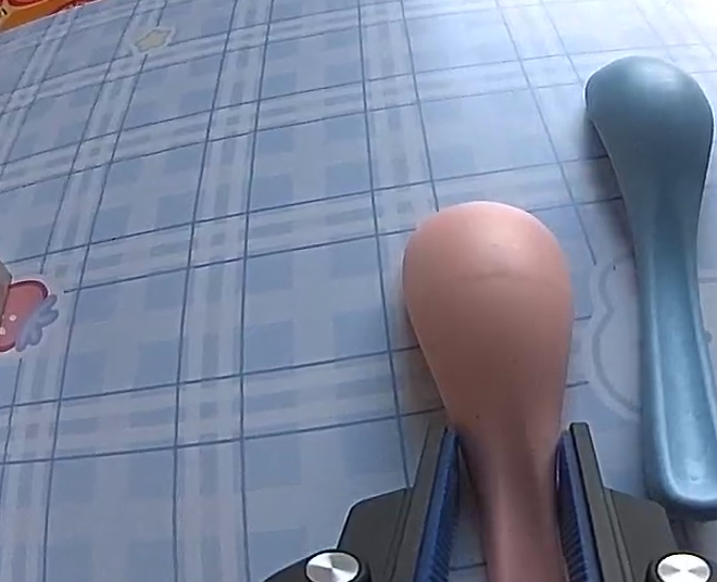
The camera's distance to point (313,24) is greater than its distance to point (238,169) by 42 millimeters.
The straight-line distance between point (274,224) and point (313,24) is 98 millimeters.
When point (261,283) and point (386,115) are compared by camera distance, the farther is point (386,115).
